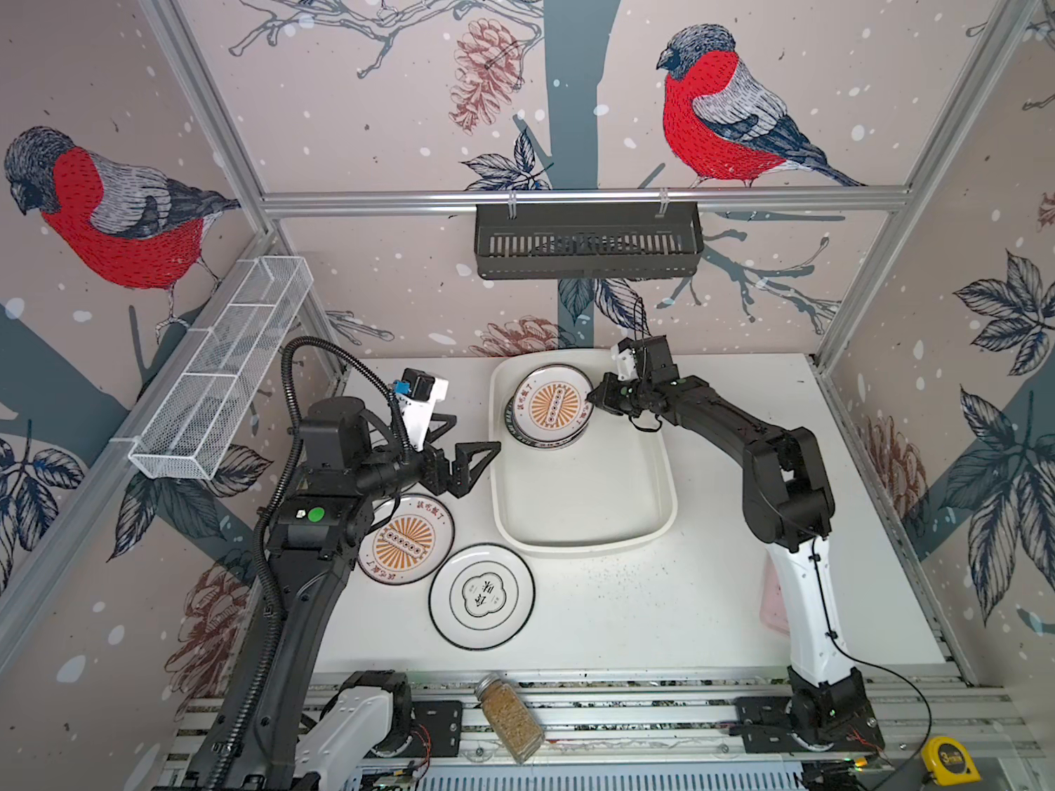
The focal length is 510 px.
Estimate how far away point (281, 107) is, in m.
0.831
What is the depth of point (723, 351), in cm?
126.1
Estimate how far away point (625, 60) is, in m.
0.806
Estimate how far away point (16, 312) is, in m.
0.549
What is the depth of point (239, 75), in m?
0.802
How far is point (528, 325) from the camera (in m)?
1.205
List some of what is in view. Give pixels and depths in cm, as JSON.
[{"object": "small circuit board", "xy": [375, 785], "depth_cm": 71.9}, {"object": "front white black-line plate", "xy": [482, 596], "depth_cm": 87.1}, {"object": "black hanging wire basket", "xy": [663, 238], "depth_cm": 96.1}, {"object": "yellow tape measure", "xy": [946, 761], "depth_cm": 69.7}, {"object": "glass jar of grains", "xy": [521, 733], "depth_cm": 70.1}]
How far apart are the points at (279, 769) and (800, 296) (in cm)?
119.5
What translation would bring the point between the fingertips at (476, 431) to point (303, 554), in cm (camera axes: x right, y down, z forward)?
-12.6, 10.4, -22.7
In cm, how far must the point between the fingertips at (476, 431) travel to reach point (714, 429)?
33.2
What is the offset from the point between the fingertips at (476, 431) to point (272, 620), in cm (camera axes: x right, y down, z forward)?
-13.3, 14.8, -26.5
